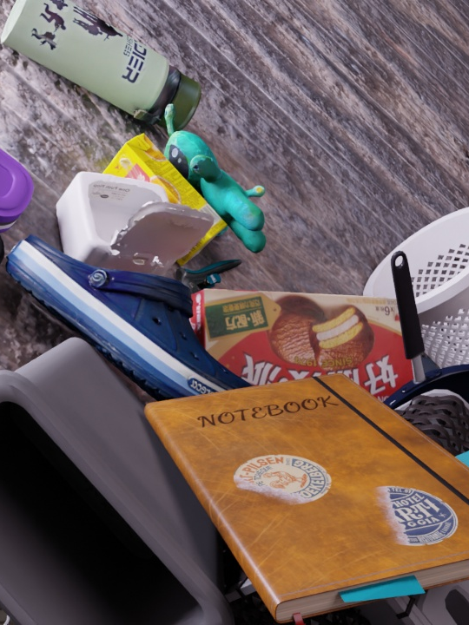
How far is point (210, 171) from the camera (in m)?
0.84
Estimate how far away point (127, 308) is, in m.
0.62
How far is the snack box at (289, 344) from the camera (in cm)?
77.3
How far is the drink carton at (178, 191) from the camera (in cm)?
85.0
